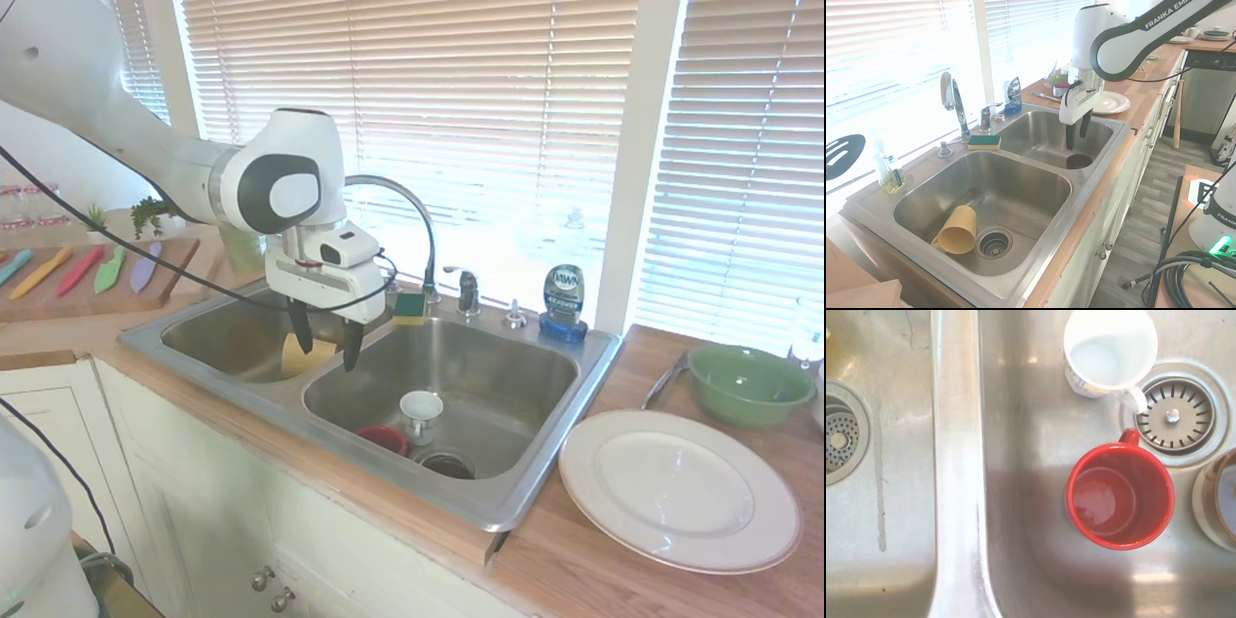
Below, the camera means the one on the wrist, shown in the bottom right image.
How wide is the red mug at (1120, 495), for grasping purposes? I'd put it at 9.3 centimeters.
Camera distance of the red mug at (1120, 495)? Looks like 41.6 centimeters.
